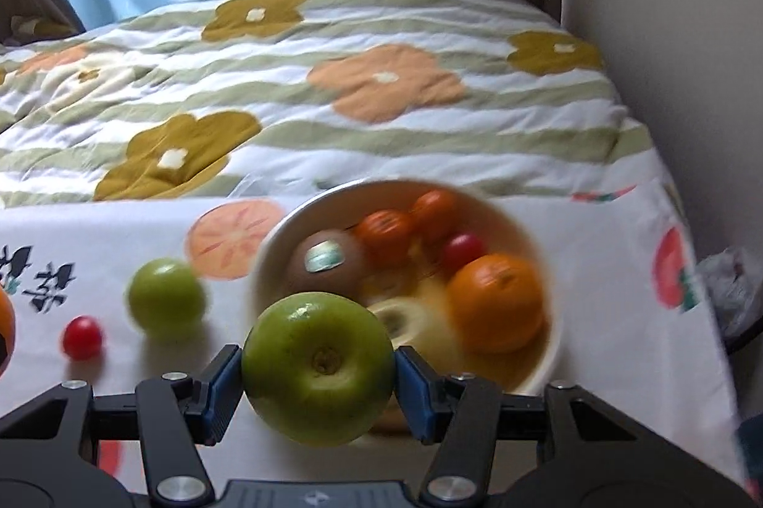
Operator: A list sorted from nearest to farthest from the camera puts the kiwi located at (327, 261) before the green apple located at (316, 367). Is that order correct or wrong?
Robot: Wrong.
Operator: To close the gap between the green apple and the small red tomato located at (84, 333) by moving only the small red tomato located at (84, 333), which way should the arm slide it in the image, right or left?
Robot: Right.
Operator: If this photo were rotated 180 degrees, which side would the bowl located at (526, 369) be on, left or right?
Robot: Left.
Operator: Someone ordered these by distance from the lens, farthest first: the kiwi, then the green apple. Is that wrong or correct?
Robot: Correct.
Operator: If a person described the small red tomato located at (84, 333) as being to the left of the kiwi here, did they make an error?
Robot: No.
